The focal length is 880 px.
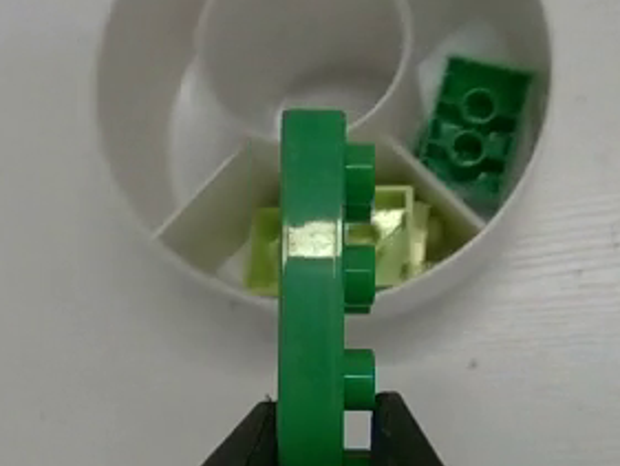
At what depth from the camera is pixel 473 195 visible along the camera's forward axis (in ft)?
0.95

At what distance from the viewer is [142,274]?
0.38 m

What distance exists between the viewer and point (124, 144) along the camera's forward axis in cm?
29.3

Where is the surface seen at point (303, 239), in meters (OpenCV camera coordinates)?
(-0.001, 0.001, 0.133)

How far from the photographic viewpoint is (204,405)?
0.36 m

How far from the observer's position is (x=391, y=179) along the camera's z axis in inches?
10.98

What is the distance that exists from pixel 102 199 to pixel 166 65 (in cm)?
9.3

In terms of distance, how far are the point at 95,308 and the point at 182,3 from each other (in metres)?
0.14

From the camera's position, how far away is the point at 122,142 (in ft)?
0.96

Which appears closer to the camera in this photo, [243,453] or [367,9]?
[243,453]

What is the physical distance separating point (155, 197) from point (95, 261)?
0.10 meters

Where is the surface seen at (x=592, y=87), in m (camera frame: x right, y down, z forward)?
(0.116, -0.059, 0.355)

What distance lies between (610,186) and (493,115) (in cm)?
8.3

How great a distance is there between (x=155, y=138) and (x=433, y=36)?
4.05 inches

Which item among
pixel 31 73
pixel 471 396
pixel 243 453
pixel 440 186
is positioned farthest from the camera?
pixel 31 73

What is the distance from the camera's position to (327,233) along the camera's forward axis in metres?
0.13

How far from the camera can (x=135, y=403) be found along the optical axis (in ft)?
1.20

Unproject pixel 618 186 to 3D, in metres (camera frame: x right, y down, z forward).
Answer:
(0.124, -0.018, 0.345)

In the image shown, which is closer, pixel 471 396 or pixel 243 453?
pixel 243 453

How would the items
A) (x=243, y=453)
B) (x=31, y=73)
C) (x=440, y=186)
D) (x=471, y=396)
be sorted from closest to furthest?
(x=243, y=453) → (x=440, y=186) → (x=471, y=396) → (x=31, y=73)

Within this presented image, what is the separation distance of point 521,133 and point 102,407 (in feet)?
0.68

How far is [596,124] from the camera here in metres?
0.35

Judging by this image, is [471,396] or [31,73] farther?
[31,73]
